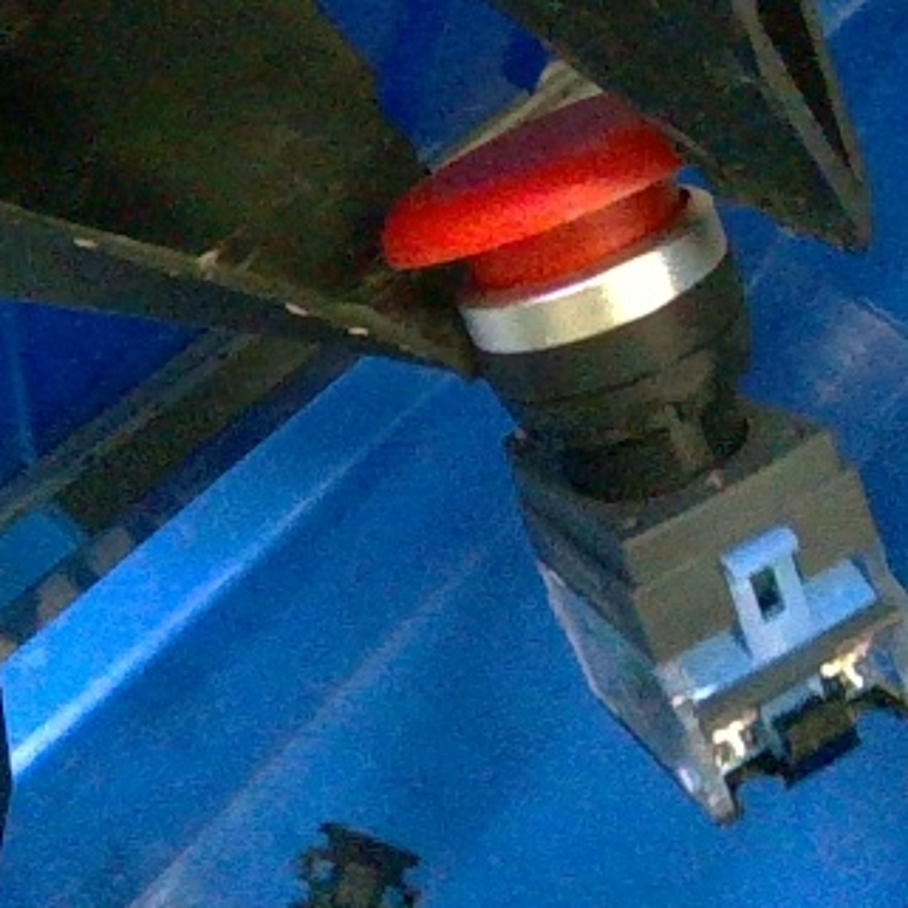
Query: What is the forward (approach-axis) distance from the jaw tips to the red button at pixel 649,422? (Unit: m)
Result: 0.027
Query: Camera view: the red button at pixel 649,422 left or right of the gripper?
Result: right
